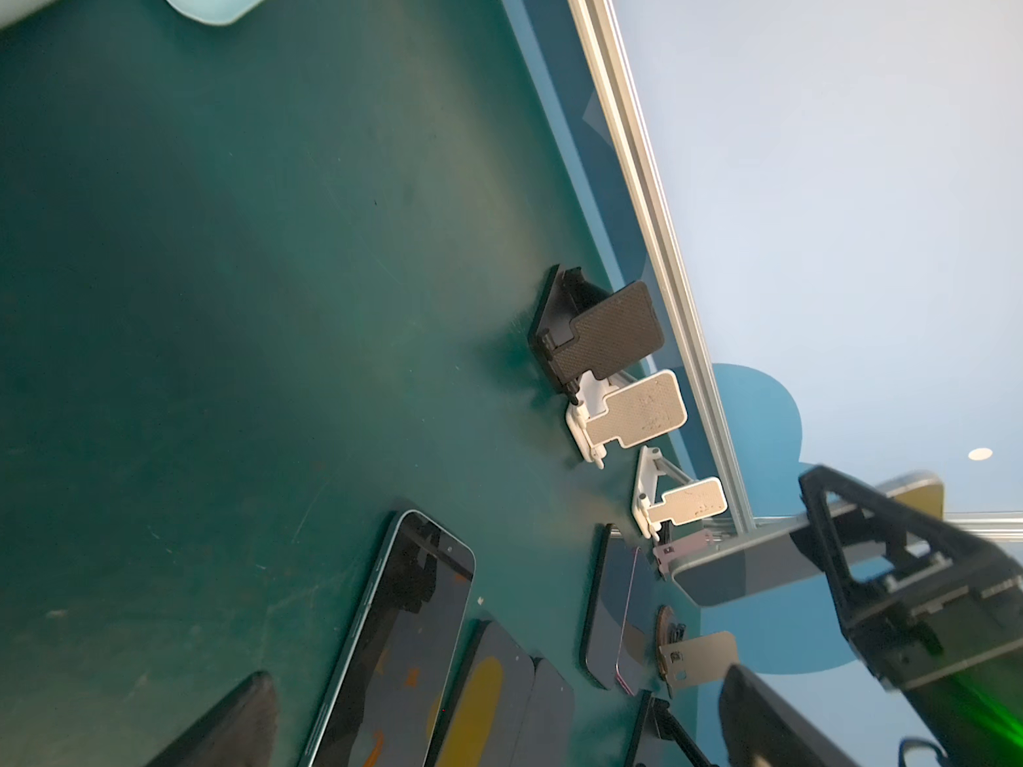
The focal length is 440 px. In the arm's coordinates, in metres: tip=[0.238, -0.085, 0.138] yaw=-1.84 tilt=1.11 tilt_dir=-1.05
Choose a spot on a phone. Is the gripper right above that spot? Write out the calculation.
Phone: at (384, 694)
Going straight down, the gripper lands at: (219, 621)
Error right in the picture ≈ 0.078 m
Error up in the picture ≈ -0.043 m
Picture right, in the arm's axes = (cos(yaw), sin(yaw)) = (cos(-1.84), sin(-1.84)) = (-0.266, -0.964)
Picture up, in the arm's axes = (-sin(yaw), cos(yaw)) = (0.964, -0.266)
Move = error right * picture right + error up * picture up = 0.078 * (-0.266, -0.964) + (-0.043) * (0.964, -0.266) = (-0.062, -0.064) m
Target = tip + move = (0.238, -0.085) + (-0.062, -0.064) = (0.176, -0.149) m
Distance to move = sqrt((-0.062)^2 + (-0.064)^2) = 0.089 m
Lined up (within 0.02 m)? 0.089 >= 0.02, so no
